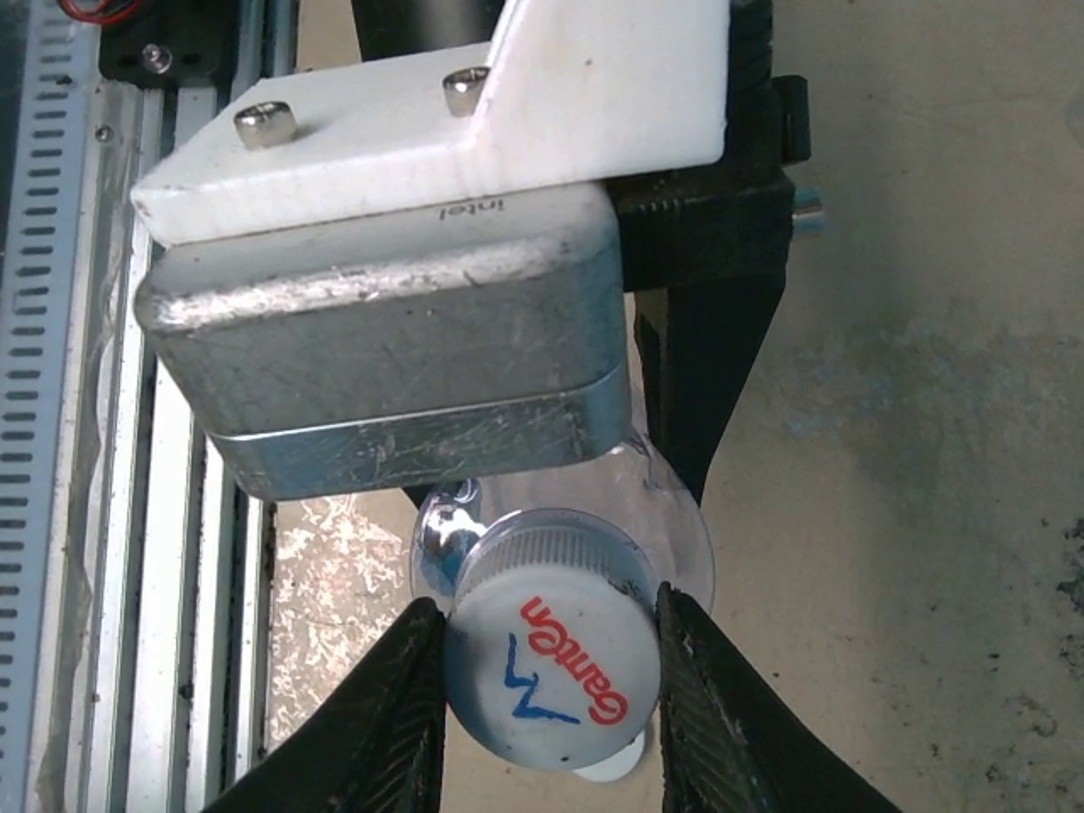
A grasp on the white cap at (551, 647) requires a jaw opening of about 28 mm.
In this image, the depth of the white cap at (551, 647) is roughly 89 mm.
